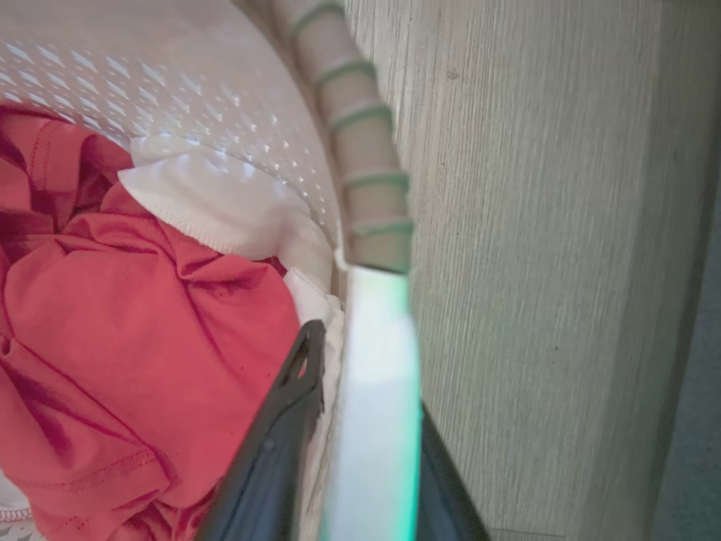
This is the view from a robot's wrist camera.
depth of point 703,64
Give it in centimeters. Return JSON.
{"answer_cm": 20.7}

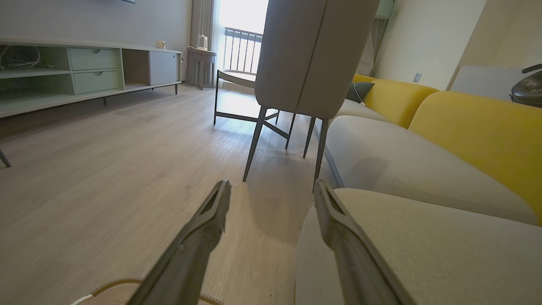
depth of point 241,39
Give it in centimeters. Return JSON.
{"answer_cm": 356.0}

